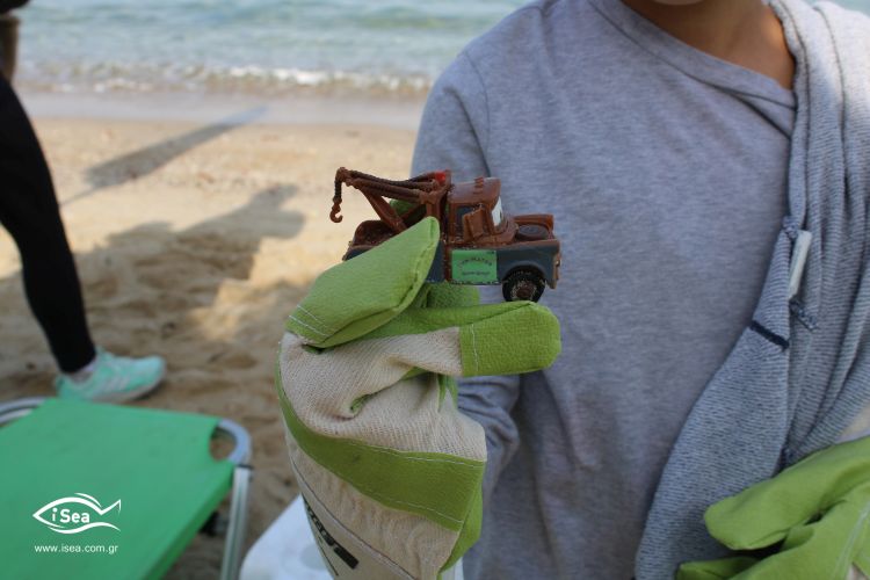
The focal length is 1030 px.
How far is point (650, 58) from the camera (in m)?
1.218
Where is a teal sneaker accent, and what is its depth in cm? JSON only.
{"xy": [114, 379], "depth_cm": 214.8}
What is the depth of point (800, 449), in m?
1.188
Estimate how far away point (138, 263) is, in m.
2.723
